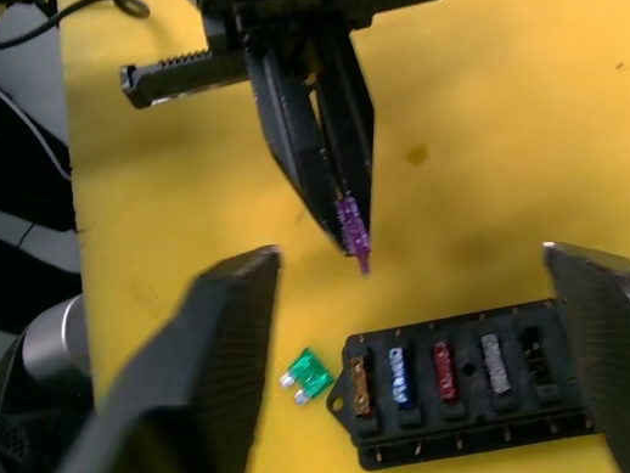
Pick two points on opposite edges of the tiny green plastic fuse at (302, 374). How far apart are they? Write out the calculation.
Real size: about 1.7 cm
Endpoints: (292, 362), (319, 394)
Size in pixels = sqrt((319 - 292)^2 + (394 - 362)^2) = 42 px
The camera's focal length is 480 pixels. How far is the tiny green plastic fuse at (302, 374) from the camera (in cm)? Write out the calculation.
Distance from the camera = focal length * real size / size in pixels = 480 * 1.7 / 42 = 19.4 cm
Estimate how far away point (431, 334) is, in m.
0.173
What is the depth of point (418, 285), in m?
0.208
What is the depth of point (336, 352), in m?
0.200
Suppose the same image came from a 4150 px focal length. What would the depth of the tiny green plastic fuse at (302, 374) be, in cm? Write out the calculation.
Distance from the camera = focal length * real size / size in pixels = 4150 * 1.7 / 42 = 168.0 cm
